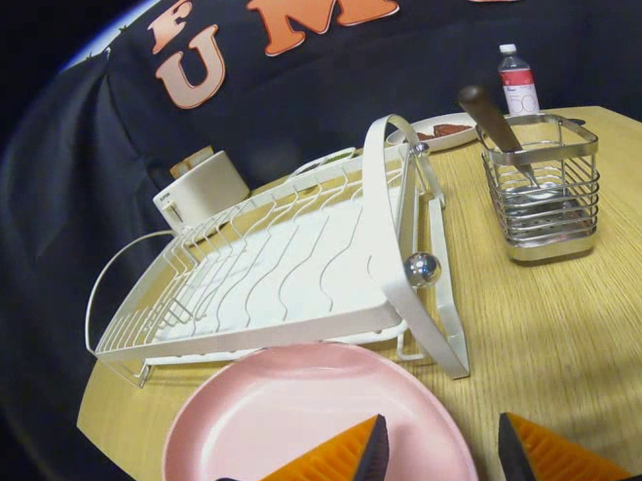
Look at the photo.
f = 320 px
<question>What distance separates the round pink plate at x=273, y=426 from the spot at pixel x=566, y=366?</question>
<answer>19.6cm</answer>
<question>In terms of depth, which comes first from the camera: the spot at pixel x=233, y=311 or the round pink plate at x=273, y=426?</question>
<answer>the round pink plate at x=273, y=426</answer>
<question>quick q: the spot at pixel x=566, y=366 under 5cm from the cam? True or false?</question>
<answer>false</answer>
<question>Can you tell how far the spot at pixel x=313, y=380 is from the camera?</question>
<answer>20.2cm</answer>
<question>Depth order question: does the spot at pixel x=470, y=265 come after the spot at pixel x=339, y=217 going away from the camera? True or false?</question>
<answer>false</answer>
